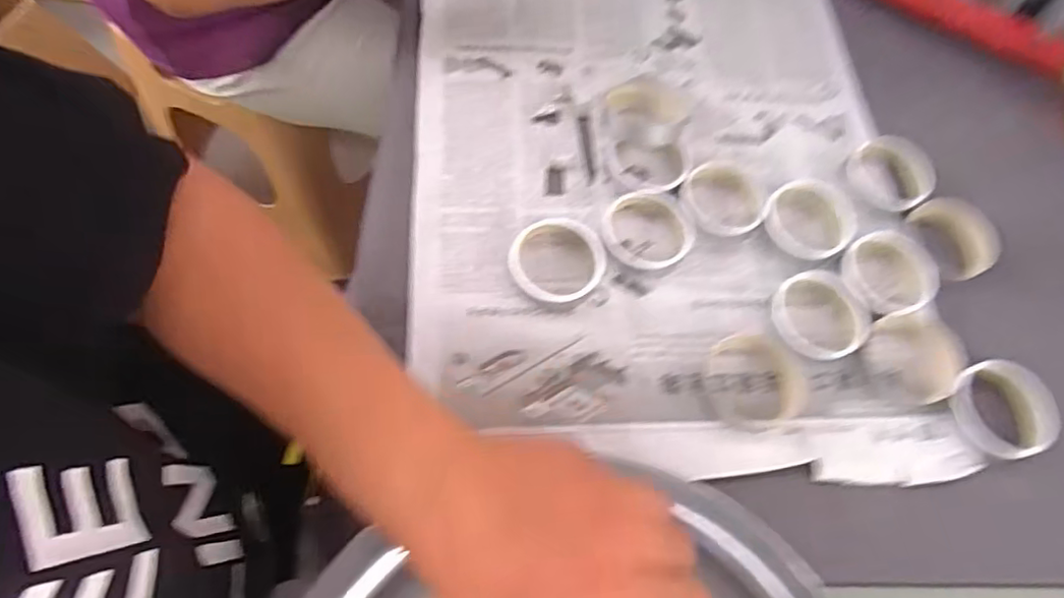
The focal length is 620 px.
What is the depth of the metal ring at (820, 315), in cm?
45.0
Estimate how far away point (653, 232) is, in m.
0.459
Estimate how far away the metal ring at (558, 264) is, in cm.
45.3
